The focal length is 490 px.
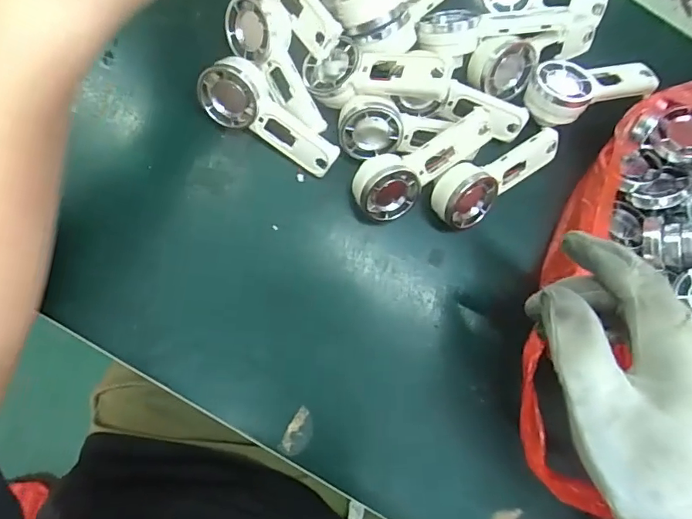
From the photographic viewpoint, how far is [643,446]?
0.211 m

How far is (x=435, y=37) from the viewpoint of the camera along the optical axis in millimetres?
308

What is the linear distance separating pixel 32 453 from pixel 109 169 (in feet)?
3.347

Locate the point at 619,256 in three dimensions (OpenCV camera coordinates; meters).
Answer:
(0.124, -0.001, 0.223)

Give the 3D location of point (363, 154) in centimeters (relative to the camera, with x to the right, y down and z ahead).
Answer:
(1.1, -6.7, 31.2)

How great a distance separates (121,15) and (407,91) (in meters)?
0.149

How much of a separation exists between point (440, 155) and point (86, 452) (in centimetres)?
44.5

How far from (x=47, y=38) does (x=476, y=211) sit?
24.1 centimetres

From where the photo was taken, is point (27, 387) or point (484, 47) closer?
point (484, 47)

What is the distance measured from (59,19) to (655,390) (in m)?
0.293

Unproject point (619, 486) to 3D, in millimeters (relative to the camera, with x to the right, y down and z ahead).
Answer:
(123, 101, 220)

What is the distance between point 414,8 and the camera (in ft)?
1.000

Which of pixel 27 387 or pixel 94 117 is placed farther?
pixel 27 387

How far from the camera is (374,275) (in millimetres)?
351

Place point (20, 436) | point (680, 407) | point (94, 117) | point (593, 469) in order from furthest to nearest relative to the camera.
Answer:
point (20, 436)
point (94, 117)
point (593, 469)
point (680, 407)

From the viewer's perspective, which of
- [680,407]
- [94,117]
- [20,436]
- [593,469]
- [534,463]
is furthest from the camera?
[20,436]

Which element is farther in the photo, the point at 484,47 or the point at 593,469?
the point at 484,47

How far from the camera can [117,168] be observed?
0.330 m

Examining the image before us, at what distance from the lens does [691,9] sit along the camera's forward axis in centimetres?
35.9

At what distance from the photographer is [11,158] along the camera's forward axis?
0.220 m

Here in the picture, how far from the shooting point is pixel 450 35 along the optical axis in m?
0.304

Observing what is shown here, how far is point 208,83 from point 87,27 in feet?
0.289

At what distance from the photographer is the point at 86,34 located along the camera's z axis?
21.5 cm
